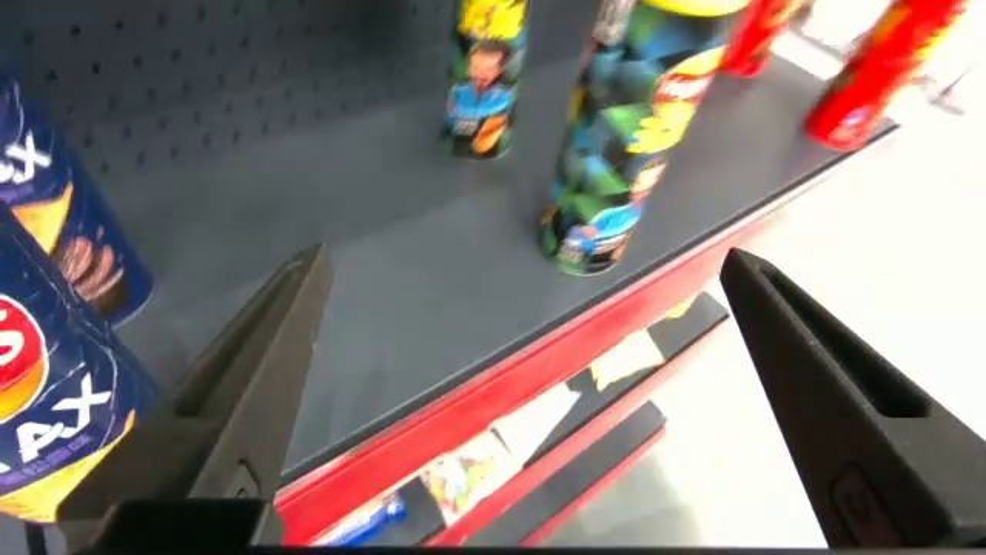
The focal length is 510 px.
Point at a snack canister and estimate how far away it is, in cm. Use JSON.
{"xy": [644, 77], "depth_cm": 27.7}
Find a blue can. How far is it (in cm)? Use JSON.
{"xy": [77, 387], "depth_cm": 16.4}
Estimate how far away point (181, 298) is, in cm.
33.3
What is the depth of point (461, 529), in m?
0.65
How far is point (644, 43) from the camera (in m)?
0.27
